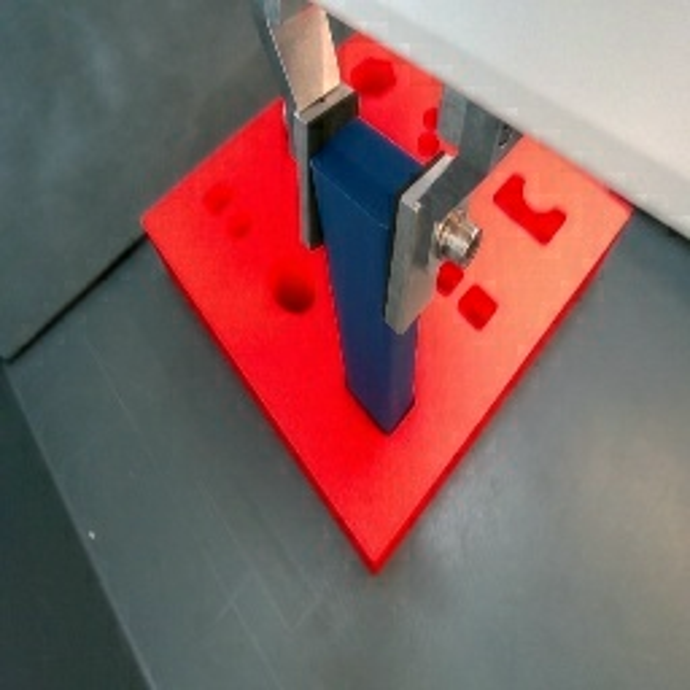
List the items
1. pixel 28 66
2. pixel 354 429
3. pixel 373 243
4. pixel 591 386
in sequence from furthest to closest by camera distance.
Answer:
pixel 28 66
pixel 591 386
pixel 354 429
pixel 373 243

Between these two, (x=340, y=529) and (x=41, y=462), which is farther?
(x=41, y=462)

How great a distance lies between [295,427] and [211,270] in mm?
98

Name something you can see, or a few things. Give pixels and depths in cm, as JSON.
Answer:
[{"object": "flat red block", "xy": [243, 297], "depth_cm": 25.8}]

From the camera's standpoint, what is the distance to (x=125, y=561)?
256mm

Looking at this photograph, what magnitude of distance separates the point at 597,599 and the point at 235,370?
232 mm

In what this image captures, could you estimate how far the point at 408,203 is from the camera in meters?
0.112

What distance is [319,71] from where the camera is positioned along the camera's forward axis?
13.0cm

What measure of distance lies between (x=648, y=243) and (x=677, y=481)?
13.4 cm

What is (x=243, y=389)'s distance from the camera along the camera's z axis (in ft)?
0.955

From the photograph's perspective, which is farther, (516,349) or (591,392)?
(591,392)

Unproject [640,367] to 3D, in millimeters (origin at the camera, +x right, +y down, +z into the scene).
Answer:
(199, 10, 274)

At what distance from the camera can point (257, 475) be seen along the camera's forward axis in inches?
10.58

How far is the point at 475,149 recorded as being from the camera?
0.105 meters

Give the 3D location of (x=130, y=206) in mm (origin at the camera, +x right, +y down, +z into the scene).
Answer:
(-164, -85, 334)

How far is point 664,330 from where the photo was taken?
0.282 m

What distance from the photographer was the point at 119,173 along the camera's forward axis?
0.328 m

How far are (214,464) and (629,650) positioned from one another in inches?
9.71
